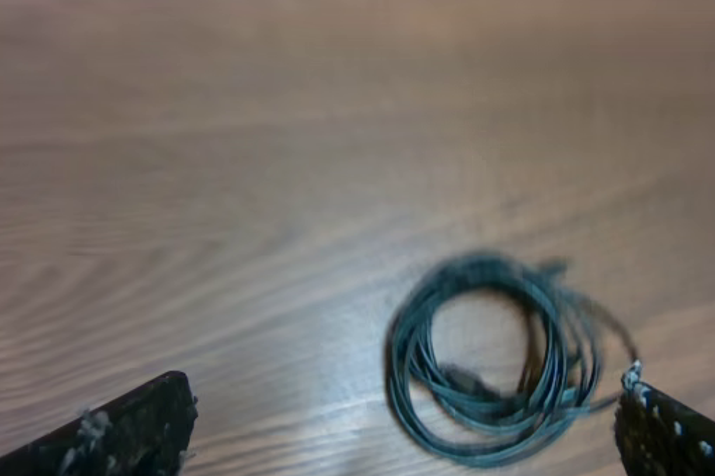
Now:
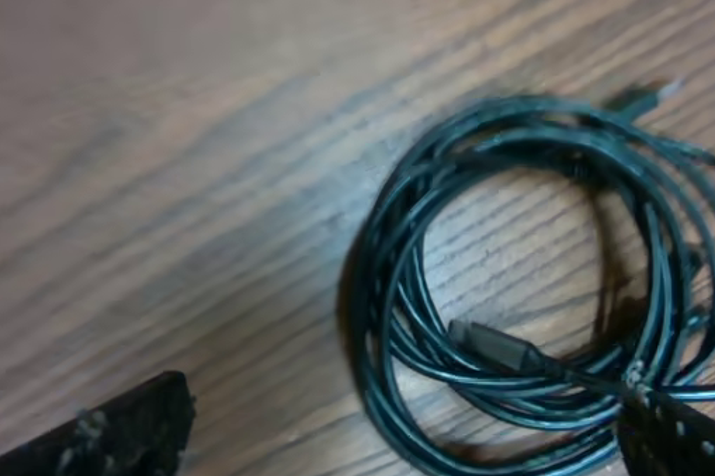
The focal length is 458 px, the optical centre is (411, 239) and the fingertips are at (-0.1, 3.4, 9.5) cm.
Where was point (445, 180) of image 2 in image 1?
[450, 286]
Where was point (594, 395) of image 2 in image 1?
[512, 411]
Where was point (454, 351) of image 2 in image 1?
[440, 375]
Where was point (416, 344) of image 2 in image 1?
[421, 368]
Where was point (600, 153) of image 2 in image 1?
[531, 290]
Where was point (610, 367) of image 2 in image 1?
[523, 403]
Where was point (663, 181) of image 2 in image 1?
[562, 315]
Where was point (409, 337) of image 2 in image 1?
[418, 365]
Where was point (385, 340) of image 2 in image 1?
[406, 363]
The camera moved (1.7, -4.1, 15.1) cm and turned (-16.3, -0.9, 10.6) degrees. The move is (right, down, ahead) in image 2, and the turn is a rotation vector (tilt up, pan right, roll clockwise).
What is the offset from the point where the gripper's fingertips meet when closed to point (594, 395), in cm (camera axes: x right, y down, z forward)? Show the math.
In image 1: (512, 411)
Lens distortion: small
Corrected for the turn = (512, 411) rotated by (16.3, 0.9, -10.6) degrees = (530, 254)
Disparity in y = 254 - 395 = -141 px
Pixels from centre = 254 - 239 = 15 px
Depth = (focal length × move down - pixels from centre × move ahead) / disparity = (458 × (-4.1) - 15 × 15.1) / (-141) = (-1877.8 - 226.5) / (-141) = -2104.3 / (-141) = 14.9 cm
Right of the camera = (x - centre x) × depth / focal length = (594 - 411) × 14.9 / 458 = 6.0 cm
Down from the camera = (y - centre y) × depth / focal length = (395 - 239) × 14.9 / 458 = 5.1 cm
From the fingertips = (right, down, depth) - fingertips = (6.0, 5.1, 14.9) - (-0.1, 3.4, 9.5) = (6.1, 1.7, 5.4) cm
Between the fingers? no
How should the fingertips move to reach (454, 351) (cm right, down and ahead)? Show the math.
In image 1: (440, 375)
Lens distortion: small
Corrected for the turn = (440, 375) rotated by (16.3, 0.9, -10.6) degrees = (458, 234)
Disparity in y = 234 - 351 = -117 px
Pixels from centre = 234 - 239 = -5 px
Depth = (focal length × move down - pixels from centre × move ahead) / disparity = (458 × (-4.1) - (-5) × 15.1) / (-117) = (-1877.8 - (-75.5)) / (-117) = -1802.3 / (-117) = 15.4 cm
Right of the camera = (x - centre x) × depth / focal length = (454 - 411) × 15.4 / 458 = 1.4 cm
Down from the camera = (y - centre y) × depth / focal length = (351 - 239) × 15.4 / 458 = 3.8 cm
From the fingertips = (right, down, depth) - fingertips = (1.4, 3.8, 15.4) - (-0.1, 3.4, 9.5) = (1.5, 0.4, 5.9) cm
Between the fingers? no
